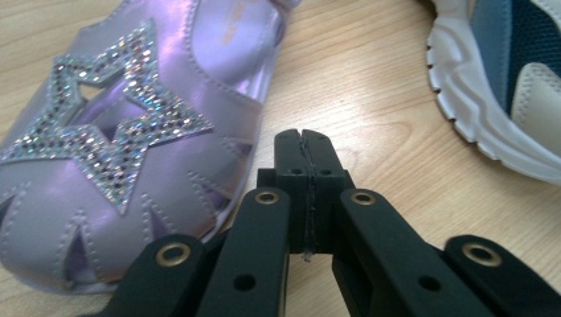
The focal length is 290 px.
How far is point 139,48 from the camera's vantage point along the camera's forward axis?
3.73 inches

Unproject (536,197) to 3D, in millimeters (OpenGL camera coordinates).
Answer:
(131, -20, -146)

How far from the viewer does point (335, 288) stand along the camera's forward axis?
11.2 cm

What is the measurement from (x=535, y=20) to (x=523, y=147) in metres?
0.05

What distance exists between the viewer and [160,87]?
0.09 metres

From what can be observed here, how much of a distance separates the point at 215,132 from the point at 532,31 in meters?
0.14

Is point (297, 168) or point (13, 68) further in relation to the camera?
point (13, 68)

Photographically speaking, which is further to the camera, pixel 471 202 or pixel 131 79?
pixel 471 202

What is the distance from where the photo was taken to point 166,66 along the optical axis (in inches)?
3.70

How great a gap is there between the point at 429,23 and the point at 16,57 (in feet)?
0.75

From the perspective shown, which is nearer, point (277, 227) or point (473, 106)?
point (277, 227)

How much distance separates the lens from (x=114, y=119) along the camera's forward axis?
9.0cm

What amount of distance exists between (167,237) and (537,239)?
6.52 inches

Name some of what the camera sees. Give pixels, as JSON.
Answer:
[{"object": "purple sandal", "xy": [119, 132]}]

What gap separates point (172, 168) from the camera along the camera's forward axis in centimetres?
9.0

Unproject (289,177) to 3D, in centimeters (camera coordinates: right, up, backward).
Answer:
(0.2, -0.5, -8.0)

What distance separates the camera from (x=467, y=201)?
0.452ft

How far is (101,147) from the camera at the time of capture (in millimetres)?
86
